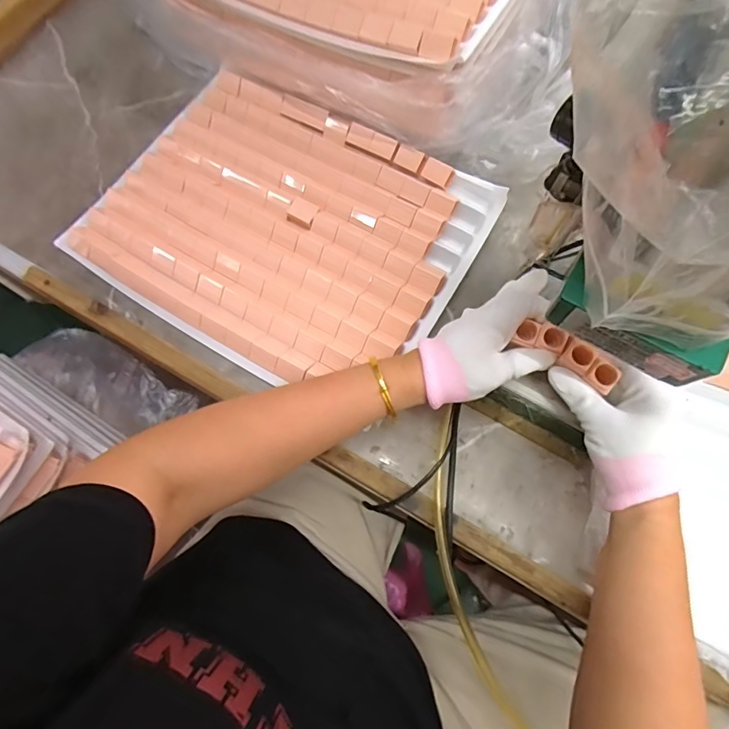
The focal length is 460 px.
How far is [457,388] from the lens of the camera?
361 mm

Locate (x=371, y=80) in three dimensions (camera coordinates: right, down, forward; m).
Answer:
(0.007, -0.279, 0.447)

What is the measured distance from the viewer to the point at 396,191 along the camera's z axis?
0.493m

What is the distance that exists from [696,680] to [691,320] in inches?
9.01

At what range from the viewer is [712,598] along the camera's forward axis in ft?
1.304

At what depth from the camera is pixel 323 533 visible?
488 millimetres

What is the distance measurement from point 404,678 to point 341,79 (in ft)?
1.774

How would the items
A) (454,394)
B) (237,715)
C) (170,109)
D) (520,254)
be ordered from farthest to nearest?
(170,109) > (520,254) > (454,394) > (237,715)

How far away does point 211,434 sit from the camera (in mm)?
318

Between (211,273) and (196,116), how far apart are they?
0.705ft

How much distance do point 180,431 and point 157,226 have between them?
27.8cm

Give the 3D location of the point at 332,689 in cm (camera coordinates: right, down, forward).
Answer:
(-2.1, 21.7, 30.5)

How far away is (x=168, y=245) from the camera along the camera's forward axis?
1.589 feet

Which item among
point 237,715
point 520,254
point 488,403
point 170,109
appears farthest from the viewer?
point 170,109

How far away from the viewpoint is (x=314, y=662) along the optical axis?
315 millimetres

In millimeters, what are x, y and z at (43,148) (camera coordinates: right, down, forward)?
(-399, -270, 567)

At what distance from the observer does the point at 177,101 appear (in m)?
0.577

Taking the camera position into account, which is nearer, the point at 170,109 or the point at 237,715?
the point at 237,715

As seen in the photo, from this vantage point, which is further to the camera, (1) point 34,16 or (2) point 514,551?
(1) point 34,16

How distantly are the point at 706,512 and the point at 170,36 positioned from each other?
804 millimetres

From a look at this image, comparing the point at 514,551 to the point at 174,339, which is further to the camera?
the point at 174,339

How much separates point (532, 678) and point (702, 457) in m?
0.271

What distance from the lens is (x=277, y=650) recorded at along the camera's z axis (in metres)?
0.307
